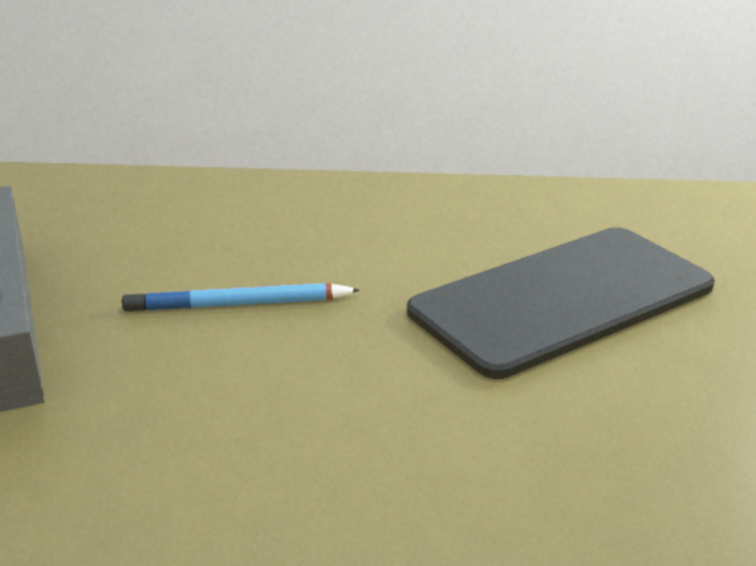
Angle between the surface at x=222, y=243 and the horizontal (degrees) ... 0°
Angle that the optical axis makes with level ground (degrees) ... 31°
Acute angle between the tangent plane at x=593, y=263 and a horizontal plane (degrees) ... 0°
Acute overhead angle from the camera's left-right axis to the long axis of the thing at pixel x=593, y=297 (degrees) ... 33°
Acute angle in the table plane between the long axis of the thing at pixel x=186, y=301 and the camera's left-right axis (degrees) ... 7°
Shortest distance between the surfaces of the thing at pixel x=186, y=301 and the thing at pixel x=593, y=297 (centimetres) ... 2.8 centimetres
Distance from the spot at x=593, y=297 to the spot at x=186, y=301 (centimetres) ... 20.7 centimetres
